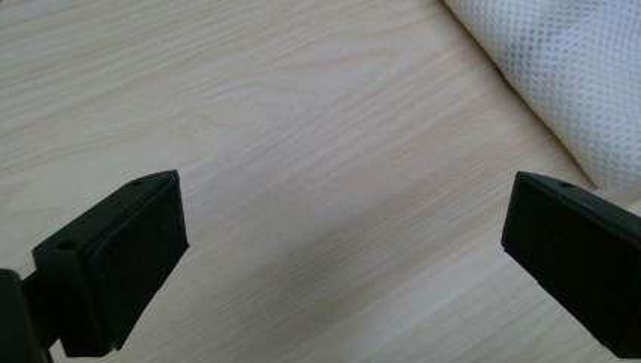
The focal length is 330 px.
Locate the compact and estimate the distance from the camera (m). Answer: The camera can't see the compact from here.
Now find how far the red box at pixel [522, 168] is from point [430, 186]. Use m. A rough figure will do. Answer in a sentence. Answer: I'd need a view that shows the red box, and this one doesn't.
Point to the cloth, then give the depth in m. Answer: [567, 74], 0.18 m
